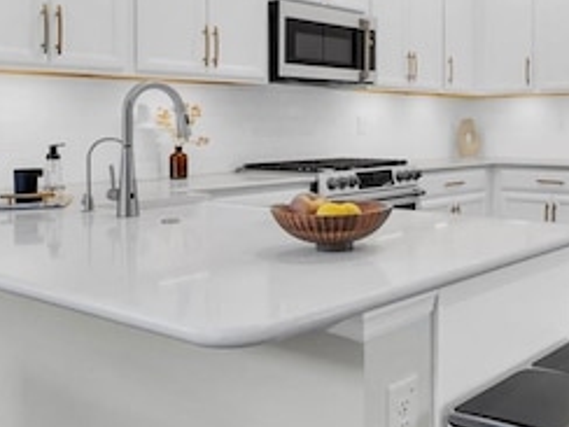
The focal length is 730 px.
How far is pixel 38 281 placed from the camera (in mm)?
1435

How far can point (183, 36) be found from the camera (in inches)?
144

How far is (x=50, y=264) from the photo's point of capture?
5.21 ft

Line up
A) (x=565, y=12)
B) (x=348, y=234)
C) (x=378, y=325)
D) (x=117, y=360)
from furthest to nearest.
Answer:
(x=565, y=12) → (x=117, y=360) → (x=348, y=234) → (x=378, y=325)

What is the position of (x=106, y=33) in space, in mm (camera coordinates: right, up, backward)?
(-753, 802, -3414)

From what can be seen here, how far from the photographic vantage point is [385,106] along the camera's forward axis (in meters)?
5.23

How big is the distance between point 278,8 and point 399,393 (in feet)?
9.75

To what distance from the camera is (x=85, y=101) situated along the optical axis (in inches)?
147

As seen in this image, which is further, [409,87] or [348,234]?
[409,87]

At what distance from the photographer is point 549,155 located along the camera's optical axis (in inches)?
214

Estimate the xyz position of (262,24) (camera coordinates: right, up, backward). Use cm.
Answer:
(-11, 102, -395)

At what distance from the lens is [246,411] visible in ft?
5.18

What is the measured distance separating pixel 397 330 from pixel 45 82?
2692 mm

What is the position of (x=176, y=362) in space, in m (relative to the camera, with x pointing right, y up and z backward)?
(-0.22, -0.32, -1.74)

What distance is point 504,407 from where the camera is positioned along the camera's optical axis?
1421 mm

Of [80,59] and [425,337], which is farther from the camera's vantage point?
[80,59]

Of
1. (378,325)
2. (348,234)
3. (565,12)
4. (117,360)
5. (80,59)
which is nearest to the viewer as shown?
(378,325)

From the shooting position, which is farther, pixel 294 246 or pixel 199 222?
pixel 199 222

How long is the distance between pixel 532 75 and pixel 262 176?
237 centimetres

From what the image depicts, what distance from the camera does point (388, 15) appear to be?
470cm

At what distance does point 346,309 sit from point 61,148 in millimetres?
2750

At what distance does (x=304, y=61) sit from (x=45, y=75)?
1264mm

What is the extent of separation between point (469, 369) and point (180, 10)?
2627 mm
